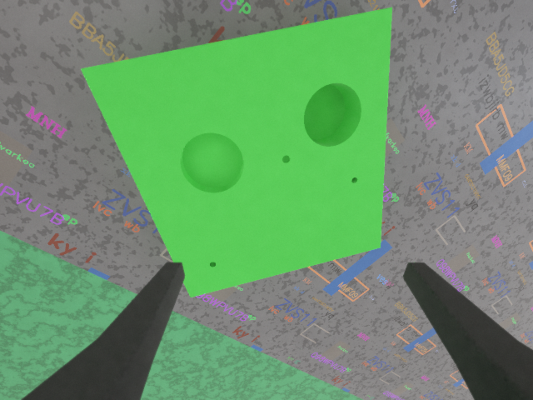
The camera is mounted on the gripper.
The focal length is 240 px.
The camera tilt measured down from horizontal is 62°.
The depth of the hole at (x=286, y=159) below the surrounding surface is 3 mm.
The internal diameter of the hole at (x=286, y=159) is 6 mm.
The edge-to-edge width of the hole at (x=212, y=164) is 42 mm.
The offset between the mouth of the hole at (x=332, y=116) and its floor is 24 mm.
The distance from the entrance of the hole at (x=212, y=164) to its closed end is 9 mm.
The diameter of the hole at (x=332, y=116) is 40 mm.
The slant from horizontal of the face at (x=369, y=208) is 0°.
